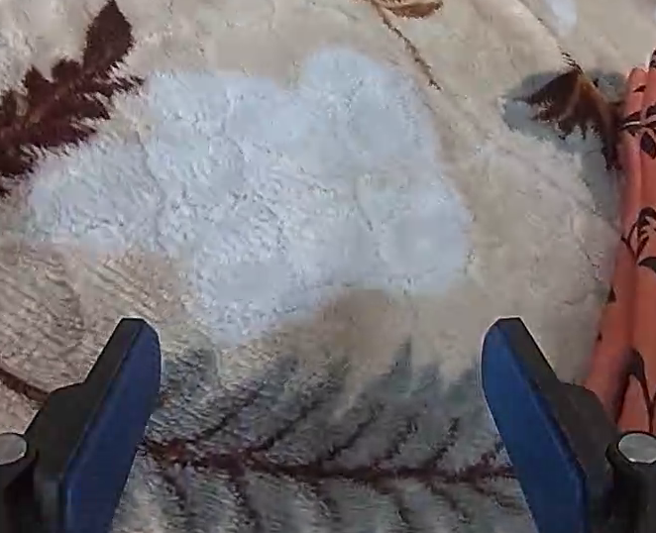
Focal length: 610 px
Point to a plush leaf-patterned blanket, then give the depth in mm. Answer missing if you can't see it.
81,126, 160 millimeters
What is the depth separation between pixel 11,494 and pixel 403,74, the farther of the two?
about 130 millimeters
